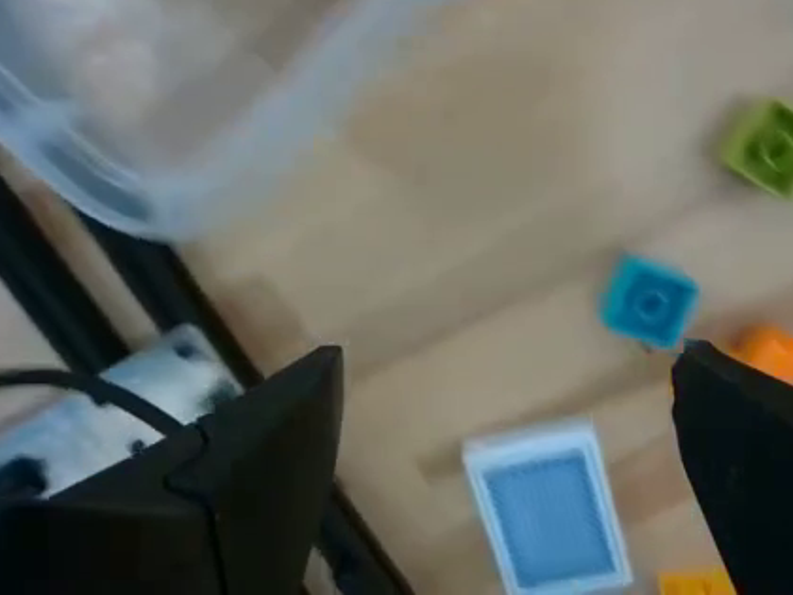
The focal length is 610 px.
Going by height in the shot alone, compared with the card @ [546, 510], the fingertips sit higher.
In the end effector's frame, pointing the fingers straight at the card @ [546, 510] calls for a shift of 40 millimetres to the right and 169 millimetres down.
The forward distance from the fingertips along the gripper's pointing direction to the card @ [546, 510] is 151 millimetres.
